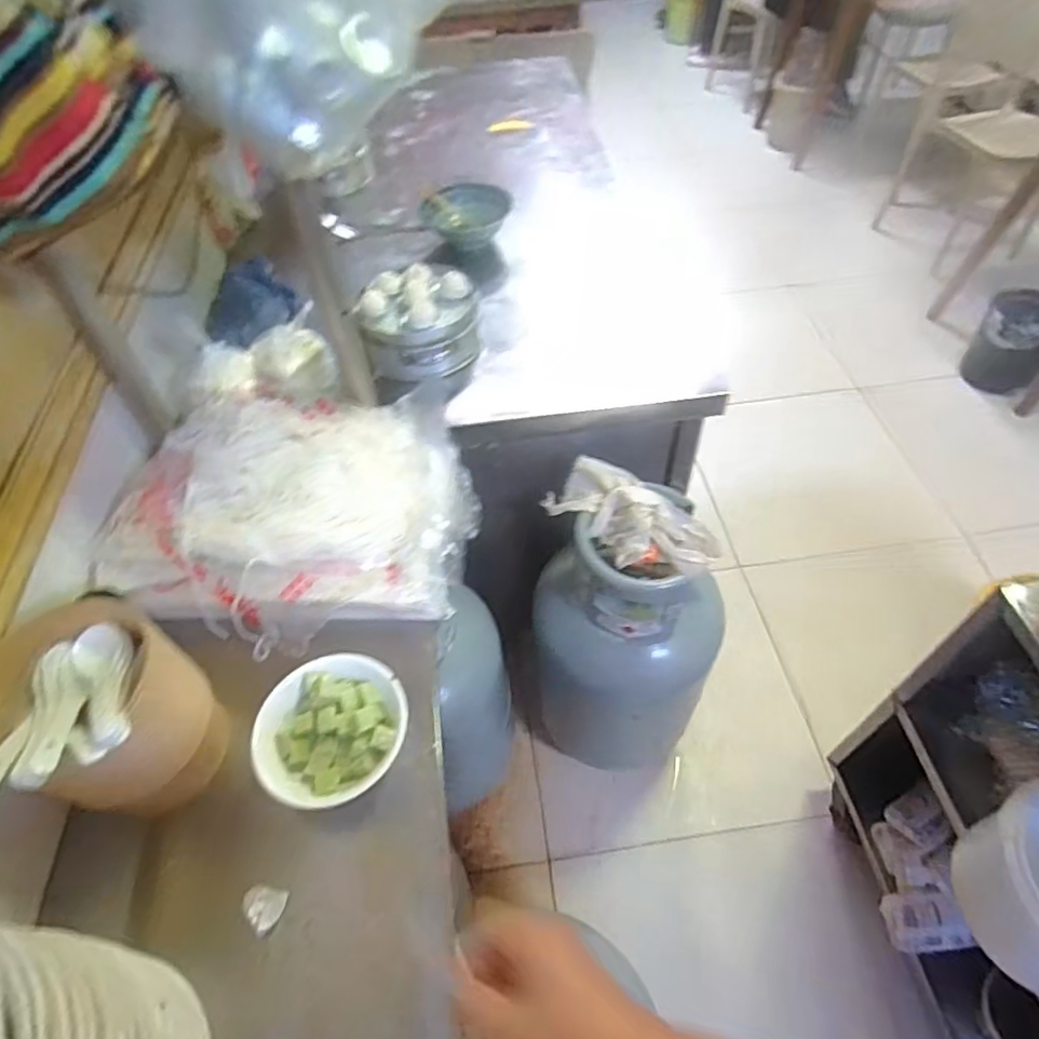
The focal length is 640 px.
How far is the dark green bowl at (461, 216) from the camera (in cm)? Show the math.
Opposite edges: (421, 208), (511, 208)
Physical span: about 17.2 cm
Span in pixels = 511 - 421 = 90 px
Depth = focal length * physical span / span in pixels = 640 * 17.2 / 90 = 122.3 cm
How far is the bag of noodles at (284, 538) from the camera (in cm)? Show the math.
Opposite edges: (103, 526), (478, 526)
Physical span: about 44.4 cm
Span in pixels = 478 - 103 = 375 px
Depth = focal length * physical span / span in pixels = 640 * 44.4 / 375 = 75.8 cm
